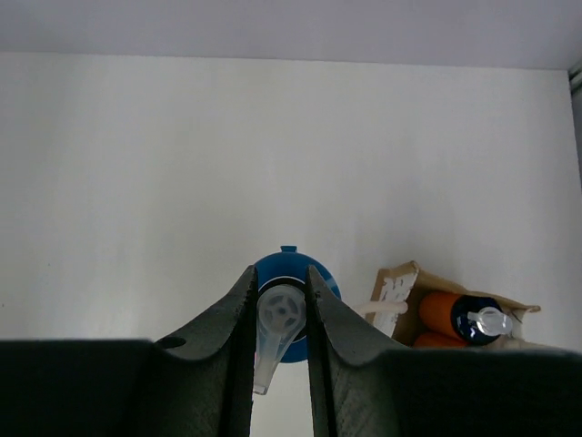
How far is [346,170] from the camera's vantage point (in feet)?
1.858

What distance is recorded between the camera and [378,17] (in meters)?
0.507

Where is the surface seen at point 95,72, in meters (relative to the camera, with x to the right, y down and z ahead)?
(-0.345, -0.262, 0.621)

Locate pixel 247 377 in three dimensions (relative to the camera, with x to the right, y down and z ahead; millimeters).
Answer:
(-13, 48, 110)

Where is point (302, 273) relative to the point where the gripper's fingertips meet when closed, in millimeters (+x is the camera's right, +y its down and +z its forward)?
(9, 3, 11)

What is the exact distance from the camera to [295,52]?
591 millimetres

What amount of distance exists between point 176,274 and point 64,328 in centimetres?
18.6

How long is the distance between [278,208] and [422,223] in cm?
22.2

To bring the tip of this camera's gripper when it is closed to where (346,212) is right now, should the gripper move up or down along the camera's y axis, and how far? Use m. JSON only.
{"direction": "up", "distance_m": 0.034}

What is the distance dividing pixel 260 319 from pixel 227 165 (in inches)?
18.04

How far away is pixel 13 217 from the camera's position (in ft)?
1.865

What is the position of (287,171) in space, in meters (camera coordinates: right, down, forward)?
(-0.005, -0.079, 0.569)

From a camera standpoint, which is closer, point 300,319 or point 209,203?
point 300,319

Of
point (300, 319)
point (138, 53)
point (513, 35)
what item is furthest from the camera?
point (138, 53)

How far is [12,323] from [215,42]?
0.540 meters

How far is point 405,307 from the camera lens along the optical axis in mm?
369

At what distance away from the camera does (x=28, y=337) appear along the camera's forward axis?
0.528 meters

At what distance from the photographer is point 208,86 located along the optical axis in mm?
606

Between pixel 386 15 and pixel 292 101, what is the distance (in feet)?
0.614

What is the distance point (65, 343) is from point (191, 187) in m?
0.555

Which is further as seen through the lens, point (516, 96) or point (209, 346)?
point (516, 96)

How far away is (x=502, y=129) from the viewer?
22.57 inches

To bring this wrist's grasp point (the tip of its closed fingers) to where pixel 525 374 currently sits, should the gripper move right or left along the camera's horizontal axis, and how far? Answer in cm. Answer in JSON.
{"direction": "right", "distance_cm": 2.6}

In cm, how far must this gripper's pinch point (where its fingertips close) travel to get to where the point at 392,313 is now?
26.7

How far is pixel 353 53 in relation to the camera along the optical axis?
58.5cm

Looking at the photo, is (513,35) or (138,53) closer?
(513,35)

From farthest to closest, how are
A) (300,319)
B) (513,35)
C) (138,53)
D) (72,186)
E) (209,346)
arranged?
(138,53), (72,186), (513,35), (300,319), (209,346)
